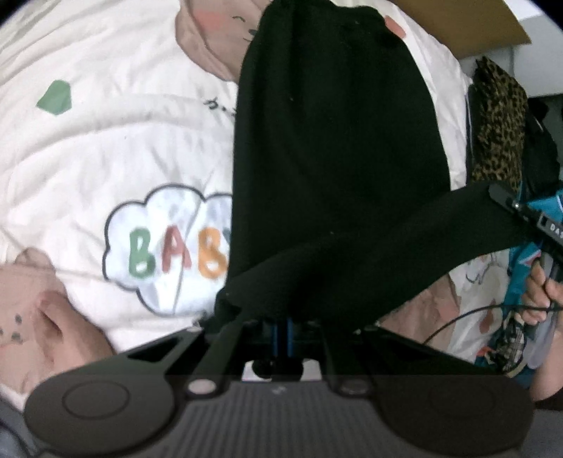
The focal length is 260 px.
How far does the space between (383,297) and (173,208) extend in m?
0.183

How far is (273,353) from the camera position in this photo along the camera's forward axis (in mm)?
97

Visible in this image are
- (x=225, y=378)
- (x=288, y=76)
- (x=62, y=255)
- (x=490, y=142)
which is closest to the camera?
(x=225, y=378)

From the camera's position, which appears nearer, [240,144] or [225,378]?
[225,378]

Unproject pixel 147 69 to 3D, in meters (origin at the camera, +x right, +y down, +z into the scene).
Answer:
(-0.126, -0.169, 0.177)

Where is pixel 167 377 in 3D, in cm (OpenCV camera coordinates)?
(-3.1, 3.5, 6.0)

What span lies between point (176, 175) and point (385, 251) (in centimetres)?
18.0

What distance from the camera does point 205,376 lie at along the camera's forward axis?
0.062m

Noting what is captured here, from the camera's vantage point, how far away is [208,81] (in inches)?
7.86

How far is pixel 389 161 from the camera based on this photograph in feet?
0.857

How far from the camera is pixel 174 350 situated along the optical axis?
76 mm

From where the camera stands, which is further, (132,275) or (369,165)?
(369,165)

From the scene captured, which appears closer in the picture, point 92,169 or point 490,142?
point 92,169

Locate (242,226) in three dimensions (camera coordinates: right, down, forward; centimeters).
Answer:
(-3.4, -2.0, 22.3)

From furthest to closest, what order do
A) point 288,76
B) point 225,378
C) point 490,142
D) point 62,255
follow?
point 490,142 → point 288,76 → point 62,255 → point 225,378

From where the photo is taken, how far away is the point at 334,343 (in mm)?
84

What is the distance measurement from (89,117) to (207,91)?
11.5 cm

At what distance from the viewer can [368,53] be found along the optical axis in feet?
0.769

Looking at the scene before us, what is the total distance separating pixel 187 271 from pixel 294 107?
0.181 m

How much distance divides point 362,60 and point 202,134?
206mm

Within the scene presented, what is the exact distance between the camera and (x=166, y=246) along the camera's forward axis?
20.9 centimetres

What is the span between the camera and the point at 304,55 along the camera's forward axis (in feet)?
0.700

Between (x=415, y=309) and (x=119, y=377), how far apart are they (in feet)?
1.116
